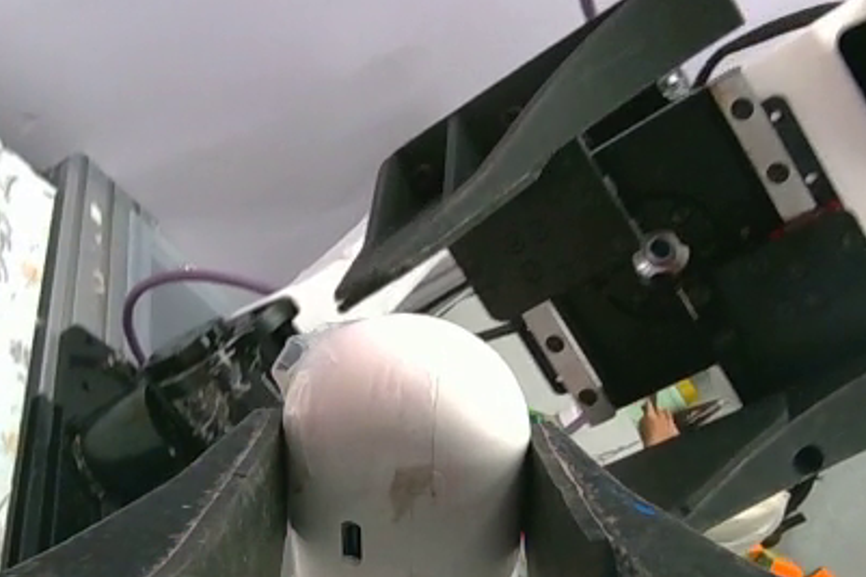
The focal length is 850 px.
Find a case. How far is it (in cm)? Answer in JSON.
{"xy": [398, 517], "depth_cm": 12.5}
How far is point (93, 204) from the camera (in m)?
0.659
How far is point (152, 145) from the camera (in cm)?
67.5
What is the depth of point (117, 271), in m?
0.639
